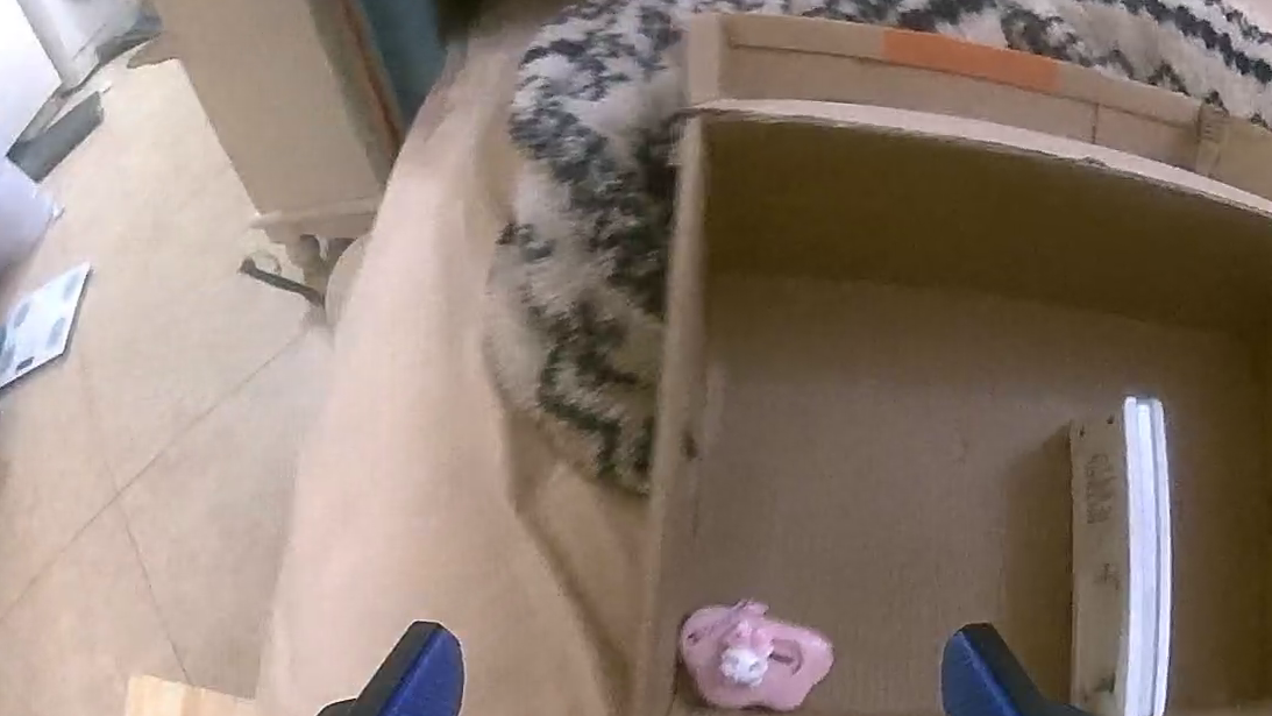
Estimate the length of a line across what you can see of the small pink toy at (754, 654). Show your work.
Actual size ≈ 3.8 cm
Edges: (753, 706), (757, 602)
Apparent size = √((757 − 753)² + (706 − 602)²) = 104 px
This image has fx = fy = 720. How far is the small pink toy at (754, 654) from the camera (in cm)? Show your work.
Depth = focal length × actual size ÷ apparent size = 720 × 3.8 ÷ 104 = 26.3 cm
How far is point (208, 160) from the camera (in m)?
1.18
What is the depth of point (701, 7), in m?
0.37
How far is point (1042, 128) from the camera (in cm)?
34.2
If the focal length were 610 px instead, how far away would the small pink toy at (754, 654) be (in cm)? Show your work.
Depth = focal length × actual size ÷ apparent size = 610 × 3.8 ÷ 104 = 22.3 cm
